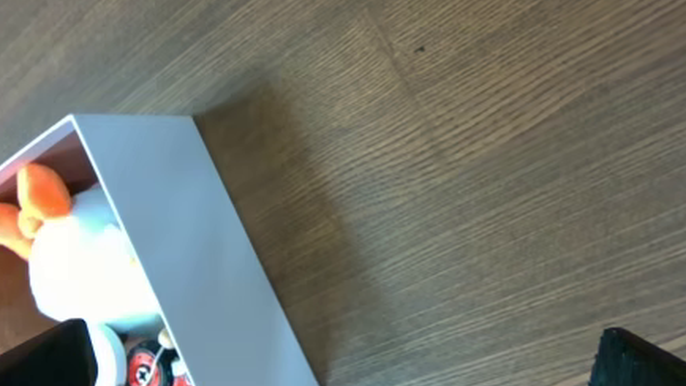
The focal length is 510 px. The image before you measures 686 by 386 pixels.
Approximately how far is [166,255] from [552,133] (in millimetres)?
201

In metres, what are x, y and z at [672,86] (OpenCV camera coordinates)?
(0.154, -0.050, 0.231)

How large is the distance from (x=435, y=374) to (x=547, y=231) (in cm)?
10.1

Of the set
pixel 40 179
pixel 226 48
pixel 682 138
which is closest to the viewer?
pixel 682 138

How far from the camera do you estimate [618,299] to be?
0.827 feet

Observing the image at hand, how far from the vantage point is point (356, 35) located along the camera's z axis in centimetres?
28.2

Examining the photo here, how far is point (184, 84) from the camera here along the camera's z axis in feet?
1.07

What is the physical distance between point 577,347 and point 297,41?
8.79 inches

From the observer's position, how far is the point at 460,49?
263mm

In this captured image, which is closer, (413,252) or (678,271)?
(678,271)

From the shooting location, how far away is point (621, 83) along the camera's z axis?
0.24 m

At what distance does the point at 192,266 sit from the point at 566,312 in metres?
0.19

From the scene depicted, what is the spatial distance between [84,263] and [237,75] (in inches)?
5.41

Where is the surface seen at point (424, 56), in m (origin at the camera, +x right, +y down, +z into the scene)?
(0.044, -0.073, 0.270)

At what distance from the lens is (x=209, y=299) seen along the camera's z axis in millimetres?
269

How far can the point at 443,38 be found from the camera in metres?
0.27

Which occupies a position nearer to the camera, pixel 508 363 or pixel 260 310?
pixel 508 363

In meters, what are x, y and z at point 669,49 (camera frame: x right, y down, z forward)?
(0.152, -0.066, 0.230)

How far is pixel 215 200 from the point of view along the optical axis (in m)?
0.31

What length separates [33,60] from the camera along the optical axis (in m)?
0.37

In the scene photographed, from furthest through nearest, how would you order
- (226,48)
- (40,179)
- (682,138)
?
(226,48) → (40,179) → (682,138)

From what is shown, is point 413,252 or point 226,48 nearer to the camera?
point 413,252
